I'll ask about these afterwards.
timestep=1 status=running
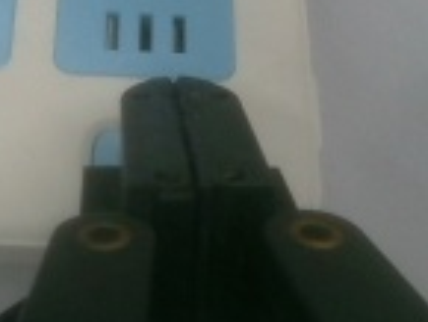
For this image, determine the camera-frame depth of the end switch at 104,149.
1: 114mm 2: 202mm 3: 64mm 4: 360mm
1
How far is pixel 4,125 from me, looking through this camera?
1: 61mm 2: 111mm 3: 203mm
2
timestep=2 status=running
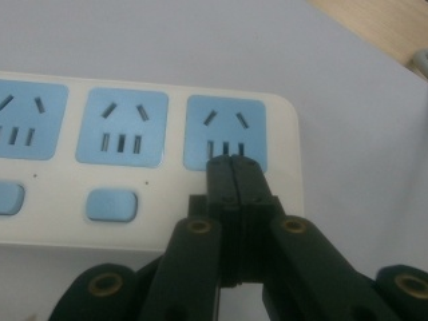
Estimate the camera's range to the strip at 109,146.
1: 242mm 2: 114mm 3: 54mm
2
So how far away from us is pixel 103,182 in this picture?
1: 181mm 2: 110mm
2
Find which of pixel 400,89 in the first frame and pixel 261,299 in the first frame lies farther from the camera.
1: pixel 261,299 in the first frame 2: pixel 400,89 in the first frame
2
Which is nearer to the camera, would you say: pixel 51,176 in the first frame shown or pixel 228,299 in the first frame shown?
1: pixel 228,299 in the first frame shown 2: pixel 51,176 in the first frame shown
1
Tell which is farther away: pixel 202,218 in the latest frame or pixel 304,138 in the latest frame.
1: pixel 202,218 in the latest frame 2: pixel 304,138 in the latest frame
2
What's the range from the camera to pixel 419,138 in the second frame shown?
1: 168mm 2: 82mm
1
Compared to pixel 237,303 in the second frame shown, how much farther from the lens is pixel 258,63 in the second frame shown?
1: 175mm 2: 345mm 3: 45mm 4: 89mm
3
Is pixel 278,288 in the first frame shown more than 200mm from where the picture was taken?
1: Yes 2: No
2
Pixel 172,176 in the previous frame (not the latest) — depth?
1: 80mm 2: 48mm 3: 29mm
1
